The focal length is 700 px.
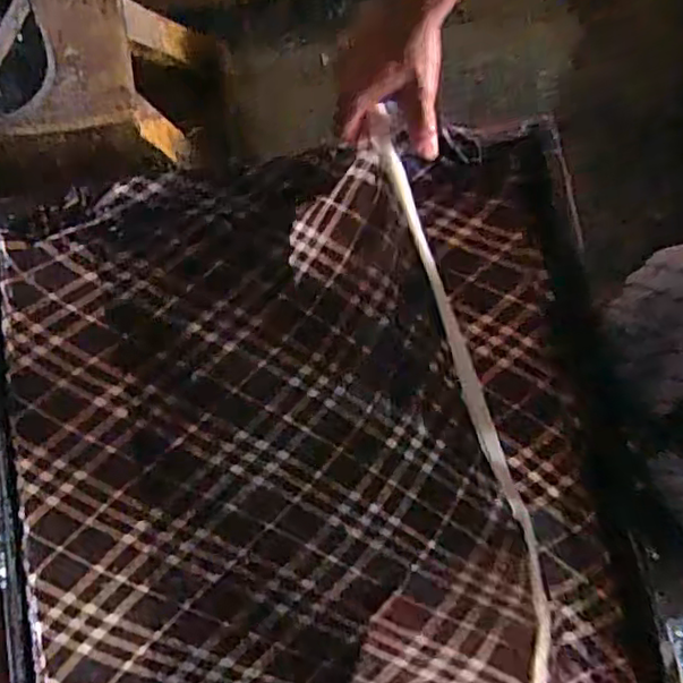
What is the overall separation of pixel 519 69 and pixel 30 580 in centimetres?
140.5

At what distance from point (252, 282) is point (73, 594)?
328 mm

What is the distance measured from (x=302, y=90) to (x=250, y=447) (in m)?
1.02

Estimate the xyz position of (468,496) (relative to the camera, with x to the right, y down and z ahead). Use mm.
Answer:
(114, 142, 664)

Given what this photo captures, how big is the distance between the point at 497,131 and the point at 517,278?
0.14m

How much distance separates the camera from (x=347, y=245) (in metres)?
0.65

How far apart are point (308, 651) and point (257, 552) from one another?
9.5 cm

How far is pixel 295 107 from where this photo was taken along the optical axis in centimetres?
147.4

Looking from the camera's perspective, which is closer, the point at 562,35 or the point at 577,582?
the point at 577,582

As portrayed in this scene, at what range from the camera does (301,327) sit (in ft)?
2.17

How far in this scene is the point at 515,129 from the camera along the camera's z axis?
67.7cm

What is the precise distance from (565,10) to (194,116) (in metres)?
0.81

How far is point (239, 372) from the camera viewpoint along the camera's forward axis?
0.66 meters

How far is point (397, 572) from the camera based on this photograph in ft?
2.10

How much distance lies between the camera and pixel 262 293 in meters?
0.67

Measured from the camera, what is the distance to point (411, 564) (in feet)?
2.11

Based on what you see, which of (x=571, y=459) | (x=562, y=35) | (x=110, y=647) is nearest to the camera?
(x=110, y=647)

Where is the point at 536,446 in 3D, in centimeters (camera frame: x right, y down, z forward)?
(17.8, 9.7, 67.5)

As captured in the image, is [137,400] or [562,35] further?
[562,35]

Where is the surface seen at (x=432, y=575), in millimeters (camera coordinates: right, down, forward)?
(78, 207, 639)

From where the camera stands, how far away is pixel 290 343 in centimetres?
66.3

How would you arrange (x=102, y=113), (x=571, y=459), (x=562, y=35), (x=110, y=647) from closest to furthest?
(x=110, y=647) < (x=571, y=459) < (x=102, y=113) < (x=562, y=35)

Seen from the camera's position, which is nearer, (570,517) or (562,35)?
(570,517)
